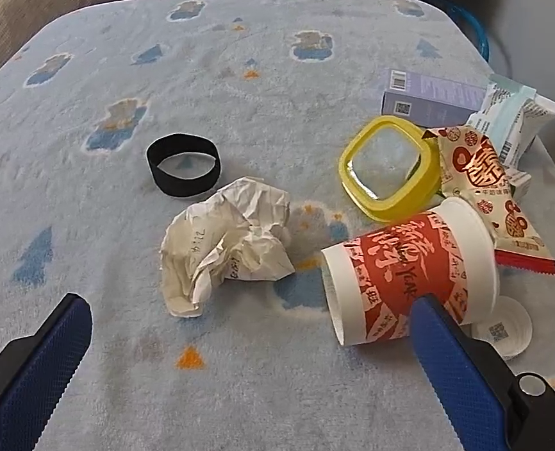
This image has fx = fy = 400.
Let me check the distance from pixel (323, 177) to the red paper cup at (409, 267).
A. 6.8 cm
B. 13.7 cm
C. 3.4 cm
B

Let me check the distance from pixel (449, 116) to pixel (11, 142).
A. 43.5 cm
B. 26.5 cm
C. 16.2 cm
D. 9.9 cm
A

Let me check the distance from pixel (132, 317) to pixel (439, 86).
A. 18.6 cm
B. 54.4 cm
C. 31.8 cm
C

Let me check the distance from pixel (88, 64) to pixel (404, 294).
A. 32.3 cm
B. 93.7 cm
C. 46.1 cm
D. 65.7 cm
C

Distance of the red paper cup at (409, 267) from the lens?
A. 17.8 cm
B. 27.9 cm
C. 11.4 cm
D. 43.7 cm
A

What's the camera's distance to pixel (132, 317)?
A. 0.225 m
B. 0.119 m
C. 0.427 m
A

